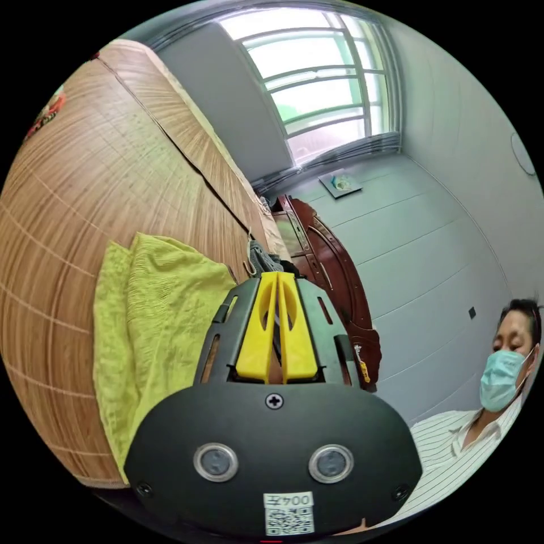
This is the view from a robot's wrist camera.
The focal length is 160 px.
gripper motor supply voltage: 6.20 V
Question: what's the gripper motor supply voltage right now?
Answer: the gripper motor supply is at 6.20 V.

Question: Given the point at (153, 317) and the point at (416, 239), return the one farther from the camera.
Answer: the point at (416, 239)

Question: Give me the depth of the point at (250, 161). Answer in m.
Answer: 2.056 metres

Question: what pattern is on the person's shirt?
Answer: it has thin dark stripes on white.

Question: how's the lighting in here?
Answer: bright daylight

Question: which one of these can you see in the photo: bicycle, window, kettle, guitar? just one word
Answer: window

